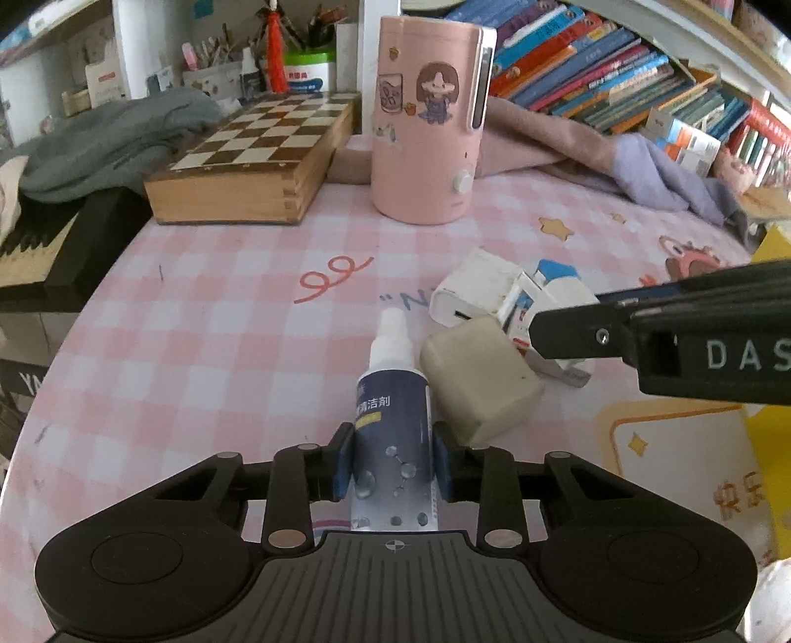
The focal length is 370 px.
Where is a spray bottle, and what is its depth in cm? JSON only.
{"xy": [394, 496], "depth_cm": 11.5}
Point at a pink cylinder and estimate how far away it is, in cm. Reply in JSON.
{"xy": [435, 66], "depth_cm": 18.4}
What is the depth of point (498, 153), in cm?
34.3
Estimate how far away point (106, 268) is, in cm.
25.1
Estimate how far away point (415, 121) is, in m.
0.22
